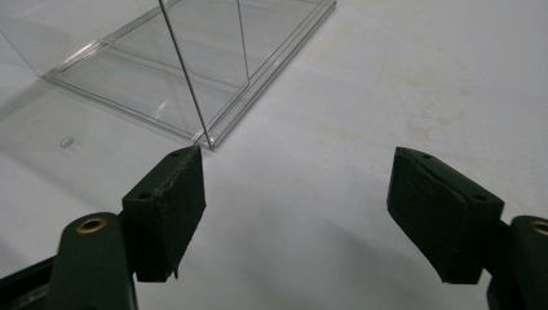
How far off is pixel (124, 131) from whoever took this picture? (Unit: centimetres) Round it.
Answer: 17 centimetres
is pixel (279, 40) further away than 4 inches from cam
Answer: yes
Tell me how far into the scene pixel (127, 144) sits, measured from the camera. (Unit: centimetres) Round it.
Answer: 16 centimetres
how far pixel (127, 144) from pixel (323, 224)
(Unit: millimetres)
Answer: 117 millimetres
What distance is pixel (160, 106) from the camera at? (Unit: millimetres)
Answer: 179 millimetres
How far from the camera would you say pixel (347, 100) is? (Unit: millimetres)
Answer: 173 millimetres
